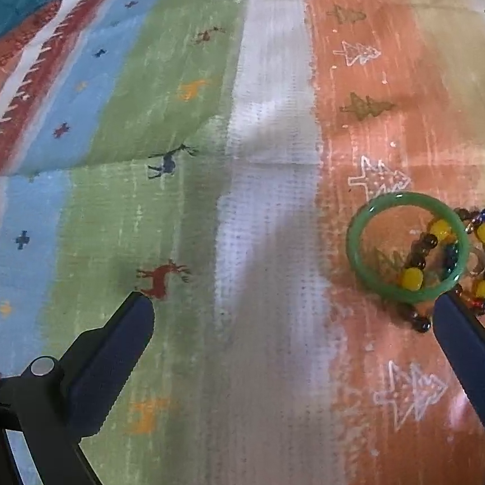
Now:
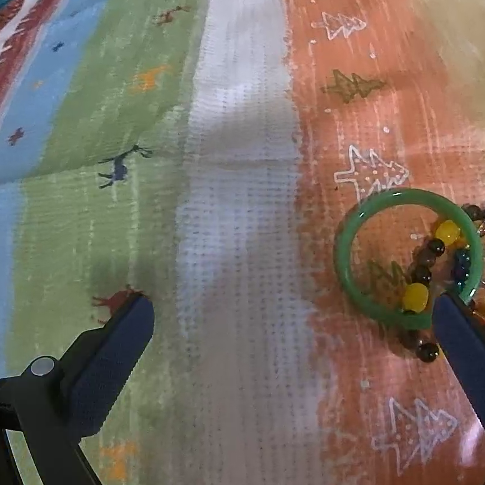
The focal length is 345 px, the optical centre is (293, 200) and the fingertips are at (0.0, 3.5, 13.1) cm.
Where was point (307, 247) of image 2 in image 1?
[325, 235]
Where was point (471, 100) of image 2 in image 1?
[467, 121]
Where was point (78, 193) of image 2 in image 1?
[127, 182]
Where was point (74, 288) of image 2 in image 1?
[119, 262]
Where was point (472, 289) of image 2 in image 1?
[458, 274]
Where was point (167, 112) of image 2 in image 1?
[209, 119]
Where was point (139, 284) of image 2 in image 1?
[180, 259]
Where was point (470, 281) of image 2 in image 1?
[458, 269]
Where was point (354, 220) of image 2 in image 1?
[364, 216]
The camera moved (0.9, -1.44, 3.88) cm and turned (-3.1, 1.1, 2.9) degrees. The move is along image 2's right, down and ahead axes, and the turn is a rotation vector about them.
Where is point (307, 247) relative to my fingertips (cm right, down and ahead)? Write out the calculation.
Match in image 1: (325, 235)
Lens distortion: small
Corrected for the turn = (325, 235) rotated by (3.1, -1.1, -2.9) degrees = (319, 215)
Shift in y = 215 - 247 = -32 px
Pixels from centre = 215 - 200 = 15 px
Depth = (focal length * move down - pixels from centre * move ahead) / shift = (345 * (-1.44) - 15 * 3.88) / (-32) = (-496.8 - 58.2) / (-32) = -555 / (-32) = 17.3 cm
Right of the camera = (x - centre x) * depth / focal length = (307 - 293) * 17.3 / 345 = 0.7 cm
Down from the camera = (y - centre y) * depth / focal length = (247 - 200) * 17.3 / 345 = 2.4 cm
From the fingertips = (right, down, depth) - fingertips = (0.7, 2.4, 17.3) - (0.0, 3.5, 13.1) = (0.7, -1.1, 4.2) cm
Would closing now pinch that exact spot? no
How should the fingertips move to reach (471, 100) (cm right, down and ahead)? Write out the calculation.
Match in image 1: (467, 121)
Lens distortion: too large to triangulate
Depth by eye ≈ 20.3 cm
Right of the camera ≈ 12.0 cm
Down from the camera ≈ -6.7 cm
From the fingertips = (right, down, depth) - fingertips = (12.0, -6.7, 20.3) - (0.0, 3.5, 13.1) = (12.0, -10.2, 7.2) cm
Would closing now pinch that exact spot? no
